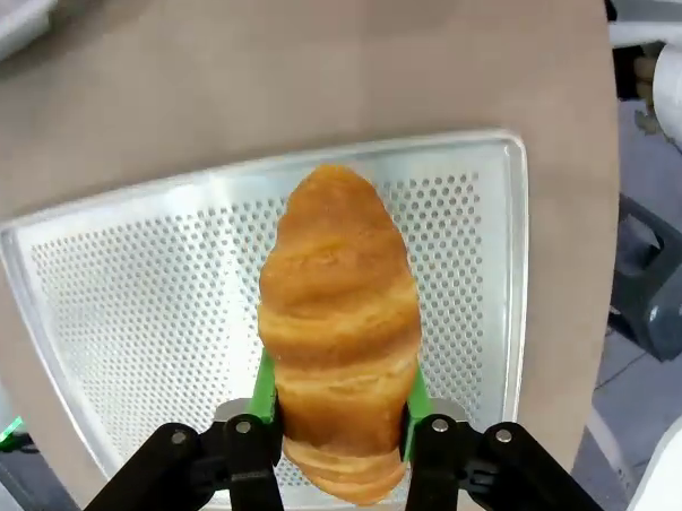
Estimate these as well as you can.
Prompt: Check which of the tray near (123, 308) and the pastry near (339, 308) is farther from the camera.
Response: My answer is the tray.

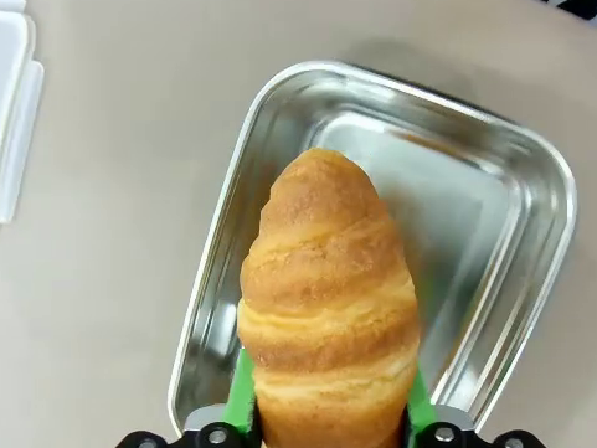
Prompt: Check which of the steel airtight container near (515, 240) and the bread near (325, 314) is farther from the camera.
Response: My answer is the steel airtight container.

